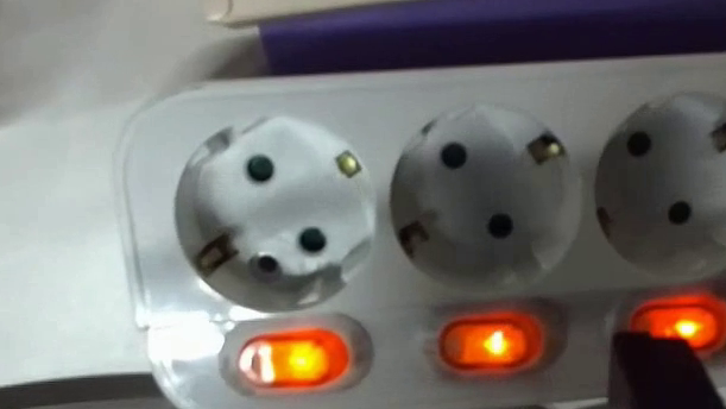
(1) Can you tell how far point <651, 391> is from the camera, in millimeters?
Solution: approximately 135 millimeters
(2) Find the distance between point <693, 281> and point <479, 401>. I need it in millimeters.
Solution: approximately 54 millimeters
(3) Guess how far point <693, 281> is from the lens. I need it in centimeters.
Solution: approximately 18 centimeters
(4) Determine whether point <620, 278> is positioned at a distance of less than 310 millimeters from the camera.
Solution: yep
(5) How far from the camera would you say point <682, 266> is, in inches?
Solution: approximately 7 inches
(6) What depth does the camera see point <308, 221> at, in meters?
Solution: approximately 0.20 meters
